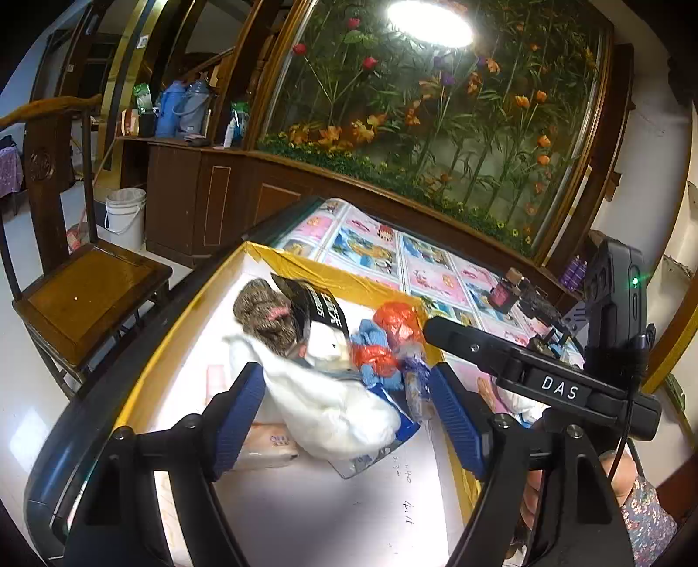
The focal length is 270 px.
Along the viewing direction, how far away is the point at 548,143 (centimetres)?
Depth: 106.1 cm.
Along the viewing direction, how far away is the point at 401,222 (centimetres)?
Depth: 136.4 cm.
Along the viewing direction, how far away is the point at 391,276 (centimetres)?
Depth: 46.8 cm.
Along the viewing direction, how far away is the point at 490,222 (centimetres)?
Depth: 138.1 cm.
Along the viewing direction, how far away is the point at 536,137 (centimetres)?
Depth: 106.9 cm.
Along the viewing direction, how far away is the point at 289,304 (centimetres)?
Depth: 23.3 cm.
